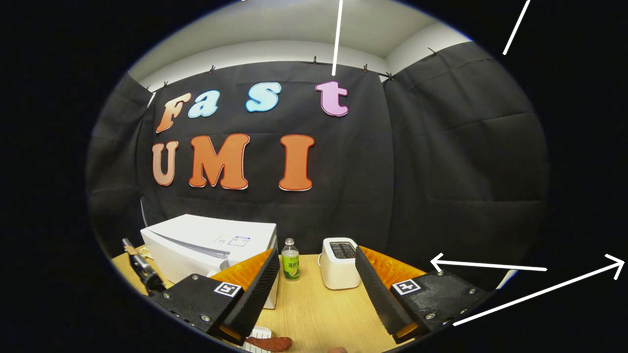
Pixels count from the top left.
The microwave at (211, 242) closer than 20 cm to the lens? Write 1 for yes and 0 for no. 0
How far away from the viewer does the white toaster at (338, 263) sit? 38.9 cm
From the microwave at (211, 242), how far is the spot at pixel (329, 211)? 57.2 cm
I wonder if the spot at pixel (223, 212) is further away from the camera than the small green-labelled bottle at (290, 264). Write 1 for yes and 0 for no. 1
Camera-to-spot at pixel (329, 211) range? 76.6 cm
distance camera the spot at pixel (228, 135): 68.7 cm
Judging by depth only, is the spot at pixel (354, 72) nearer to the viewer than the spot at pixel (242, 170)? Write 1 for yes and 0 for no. 0
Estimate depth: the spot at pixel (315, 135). 76.1 cm
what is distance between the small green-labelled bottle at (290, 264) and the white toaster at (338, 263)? 16.8 cm
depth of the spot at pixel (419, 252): 59.4 cm
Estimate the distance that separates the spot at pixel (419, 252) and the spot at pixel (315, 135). 87.9 cm
